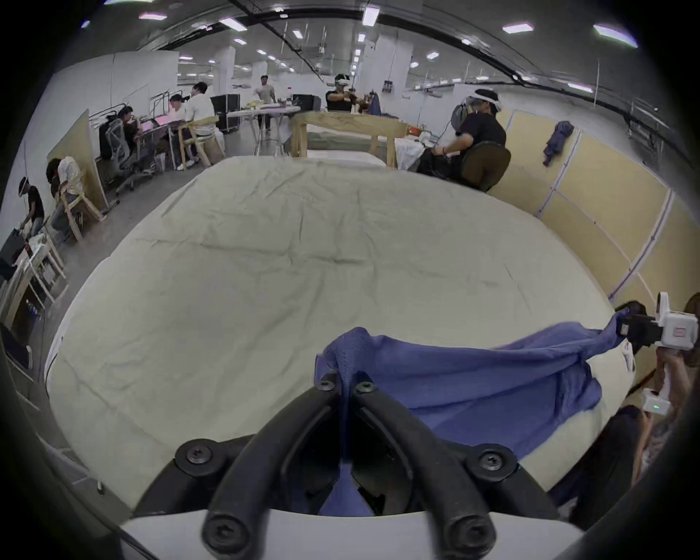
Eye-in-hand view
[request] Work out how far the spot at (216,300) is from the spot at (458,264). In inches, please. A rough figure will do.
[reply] about 18 inches
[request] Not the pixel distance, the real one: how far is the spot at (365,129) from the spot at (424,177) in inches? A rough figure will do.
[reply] about 14 inches
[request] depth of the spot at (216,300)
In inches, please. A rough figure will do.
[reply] about 10 inches
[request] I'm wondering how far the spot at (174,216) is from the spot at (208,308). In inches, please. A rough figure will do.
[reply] about 14 inches
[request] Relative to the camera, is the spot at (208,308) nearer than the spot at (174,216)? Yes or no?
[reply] yes
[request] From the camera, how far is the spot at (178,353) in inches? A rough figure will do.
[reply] about 8 inches
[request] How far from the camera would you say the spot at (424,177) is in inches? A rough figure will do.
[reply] about 34 inches
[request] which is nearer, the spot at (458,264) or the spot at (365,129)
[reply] the spot at (458,264)
